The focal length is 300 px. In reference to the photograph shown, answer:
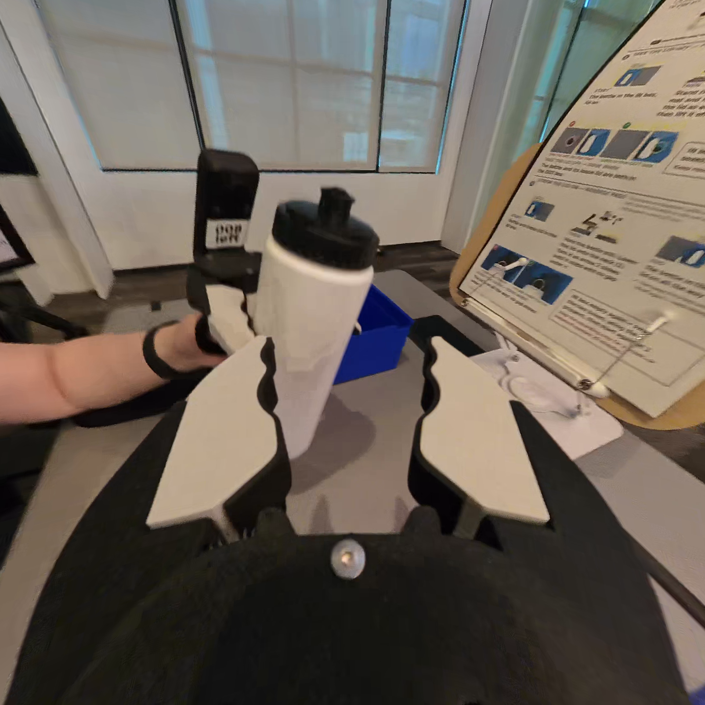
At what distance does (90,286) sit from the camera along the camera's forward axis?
2298 millimetres

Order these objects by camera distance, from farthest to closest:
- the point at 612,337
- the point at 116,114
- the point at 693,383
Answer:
the point at 116,114, the point at 612,337, the point at 693,383

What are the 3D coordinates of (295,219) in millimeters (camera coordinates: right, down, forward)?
(-30, -70, 156)

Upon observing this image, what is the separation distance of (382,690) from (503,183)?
0.537 meters

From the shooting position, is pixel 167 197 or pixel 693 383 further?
pixel 167 197

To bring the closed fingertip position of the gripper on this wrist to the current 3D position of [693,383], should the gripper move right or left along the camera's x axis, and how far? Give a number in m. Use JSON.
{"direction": "right", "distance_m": 0.298}

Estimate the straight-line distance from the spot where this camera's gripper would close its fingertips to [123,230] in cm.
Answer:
301.3

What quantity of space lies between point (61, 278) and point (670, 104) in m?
3.116

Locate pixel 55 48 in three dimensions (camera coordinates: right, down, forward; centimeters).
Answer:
(-178.8, -183.3, 178.4)

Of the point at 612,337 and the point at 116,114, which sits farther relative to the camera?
the point at 116,114

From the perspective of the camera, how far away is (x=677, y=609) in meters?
0.274

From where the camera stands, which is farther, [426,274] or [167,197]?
[426,274]

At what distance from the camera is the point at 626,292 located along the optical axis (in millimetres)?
301

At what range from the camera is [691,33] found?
0.302m

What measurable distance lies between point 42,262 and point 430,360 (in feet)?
9.921

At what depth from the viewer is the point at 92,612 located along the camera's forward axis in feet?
0.155

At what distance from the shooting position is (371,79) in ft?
8.252

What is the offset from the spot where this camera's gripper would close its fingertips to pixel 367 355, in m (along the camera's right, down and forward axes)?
(0.025, 0.012, 0.335)

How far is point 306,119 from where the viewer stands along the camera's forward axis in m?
2.488

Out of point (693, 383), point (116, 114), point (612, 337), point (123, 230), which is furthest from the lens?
point (123, 230)

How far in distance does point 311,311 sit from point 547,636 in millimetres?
153

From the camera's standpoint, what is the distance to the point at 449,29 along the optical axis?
254.3 cm

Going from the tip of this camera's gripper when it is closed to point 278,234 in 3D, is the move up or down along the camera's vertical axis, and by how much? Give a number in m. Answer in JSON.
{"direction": "up", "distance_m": 0.060}

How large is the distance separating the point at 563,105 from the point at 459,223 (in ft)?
6.038

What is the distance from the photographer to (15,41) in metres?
1.684

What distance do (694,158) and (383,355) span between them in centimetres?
39.2

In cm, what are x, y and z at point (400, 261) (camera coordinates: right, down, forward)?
(49.8, -94.8, 309.9)
